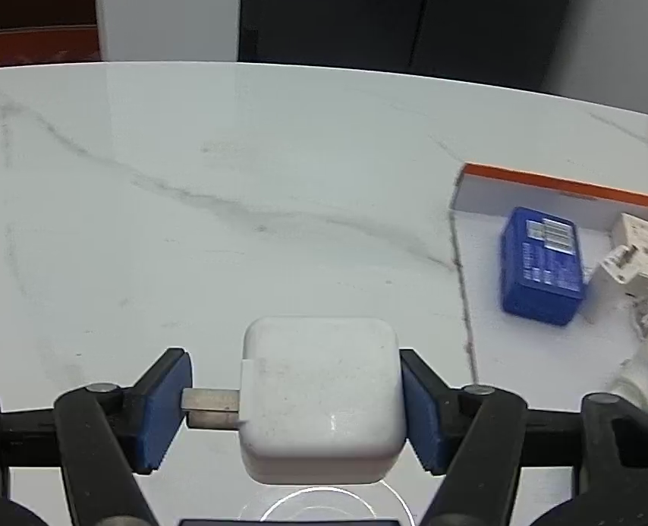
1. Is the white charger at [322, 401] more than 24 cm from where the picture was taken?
no
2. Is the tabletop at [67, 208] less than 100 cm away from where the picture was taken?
yes
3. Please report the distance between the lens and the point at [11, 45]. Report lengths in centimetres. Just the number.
194.8
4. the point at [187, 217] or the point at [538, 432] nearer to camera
point at [538, 432]
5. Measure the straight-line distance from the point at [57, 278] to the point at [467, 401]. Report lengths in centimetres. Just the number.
34.3
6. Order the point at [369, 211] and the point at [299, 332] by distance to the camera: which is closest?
point at [299, 332]
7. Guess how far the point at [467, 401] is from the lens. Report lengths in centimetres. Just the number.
10.9
